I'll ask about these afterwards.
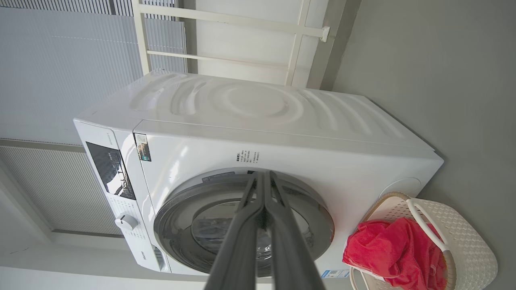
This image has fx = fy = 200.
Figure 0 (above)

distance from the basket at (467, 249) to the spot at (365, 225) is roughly 198 mm
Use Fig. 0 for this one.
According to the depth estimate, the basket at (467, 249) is 317 mm from the camera.
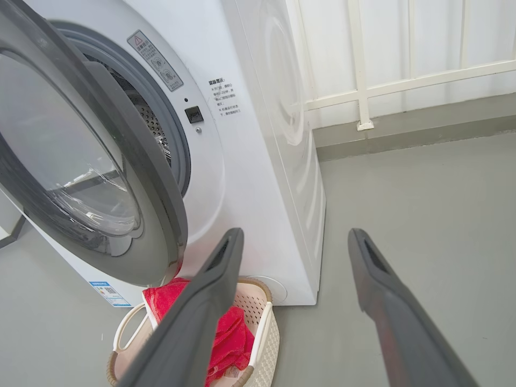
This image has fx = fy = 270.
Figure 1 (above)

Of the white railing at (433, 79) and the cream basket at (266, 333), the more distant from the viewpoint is the white railing.
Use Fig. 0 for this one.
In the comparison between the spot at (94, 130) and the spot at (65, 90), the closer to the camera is the spot at (94, 130).
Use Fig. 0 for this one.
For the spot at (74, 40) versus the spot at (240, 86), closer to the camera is the spot at (240, 86).
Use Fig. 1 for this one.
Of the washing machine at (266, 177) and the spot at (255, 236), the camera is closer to the washing machine at (266, 177).
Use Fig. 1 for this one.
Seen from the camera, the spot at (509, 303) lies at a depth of 429 mm.
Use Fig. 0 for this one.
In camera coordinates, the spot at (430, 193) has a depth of 483 mm.
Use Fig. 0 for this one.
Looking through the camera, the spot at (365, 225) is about 494 mm away.
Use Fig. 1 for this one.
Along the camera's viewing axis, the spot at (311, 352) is 492 mm out.
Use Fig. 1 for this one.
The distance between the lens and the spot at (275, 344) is 481 mm.
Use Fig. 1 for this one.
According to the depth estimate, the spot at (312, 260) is 572 mm from the camera.
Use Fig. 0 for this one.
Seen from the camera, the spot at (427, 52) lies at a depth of 525 mm.
